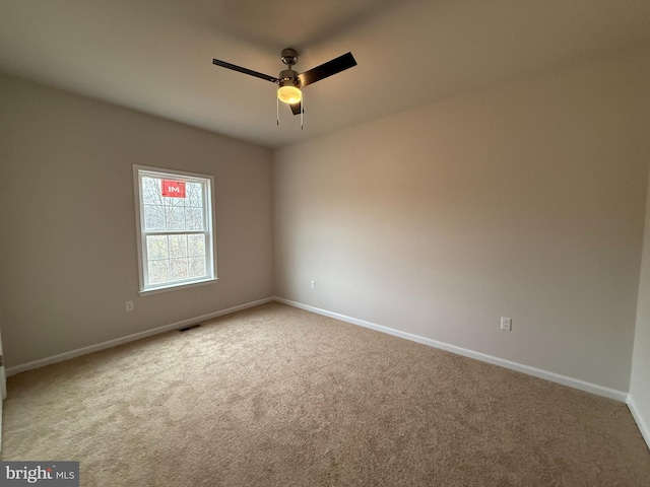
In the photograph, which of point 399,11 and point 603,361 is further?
point 603,361

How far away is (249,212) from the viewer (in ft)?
14.2

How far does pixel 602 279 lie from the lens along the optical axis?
2107 mm

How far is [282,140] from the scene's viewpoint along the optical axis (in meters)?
4.11

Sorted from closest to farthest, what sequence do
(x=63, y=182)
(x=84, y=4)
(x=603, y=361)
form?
(x=84, y=4)
(x=603, y=361)
(x=63, y=182)

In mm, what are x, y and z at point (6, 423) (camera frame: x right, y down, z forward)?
(-2189, 1239, 1822)

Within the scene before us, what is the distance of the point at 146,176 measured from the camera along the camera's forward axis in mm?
3258

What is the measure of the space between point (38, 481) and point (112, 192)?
253 centimetres

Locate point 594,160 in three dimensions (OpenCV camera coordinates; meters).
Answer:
(2.13, -0.65, 2.09)

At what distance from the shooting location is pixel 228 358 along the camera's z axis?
2740 millimetres

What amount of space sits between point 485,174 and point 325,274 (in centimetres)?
242

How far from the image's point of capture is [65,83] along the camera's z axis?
2453 millimetres

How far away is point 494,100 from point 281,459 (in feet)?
10.9

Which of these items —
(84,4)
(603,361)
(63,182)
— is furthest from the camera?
(63,182)

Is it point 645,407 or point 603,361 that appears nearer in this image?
point 645,407

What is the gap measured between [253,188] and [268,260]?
1.26m

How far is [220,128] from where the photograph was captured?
362 cm

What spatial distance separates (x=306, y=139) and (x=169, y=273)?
273 cm

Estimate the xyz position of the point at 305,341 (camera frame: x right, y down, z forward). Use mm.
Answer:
(-234, 1158, 3133)

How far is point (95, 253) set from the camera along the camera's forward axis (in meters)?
2.86

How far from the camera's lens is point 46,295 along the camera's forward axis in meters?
2.57

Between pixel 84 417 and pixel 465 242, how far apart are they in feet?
11.5

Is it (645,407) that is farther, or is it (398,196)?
(398,196)
